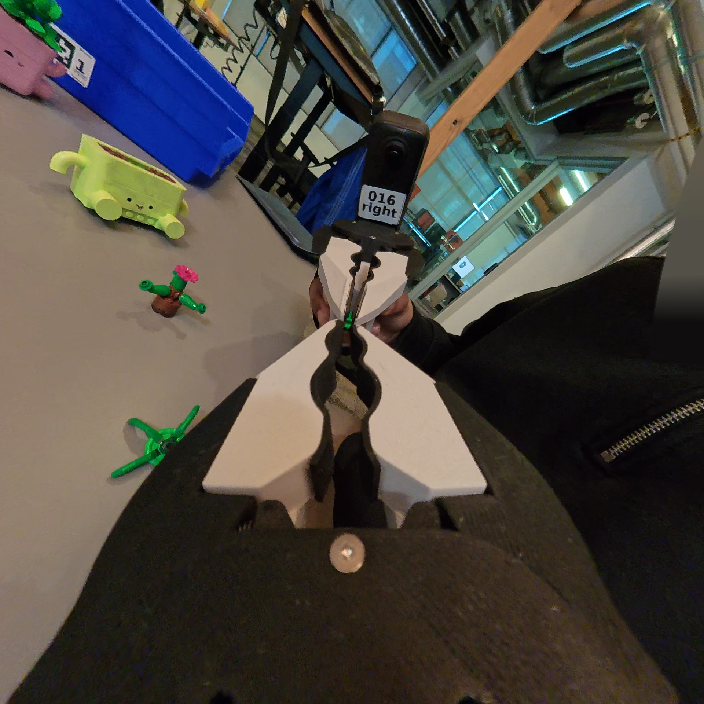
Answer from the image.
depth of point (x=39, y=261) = 16.9 centimeters
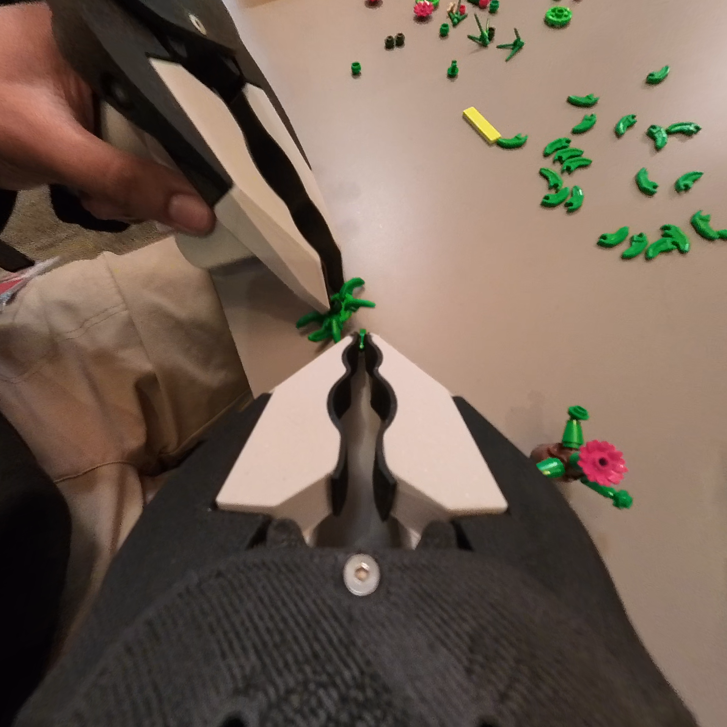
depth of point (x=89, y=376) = 23.0 centimeters
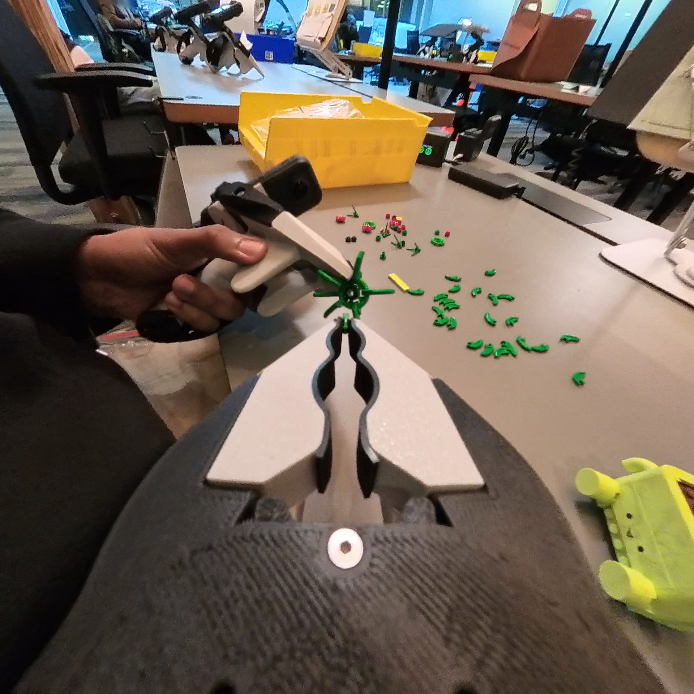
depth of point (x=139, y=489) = 6.3 centimeters
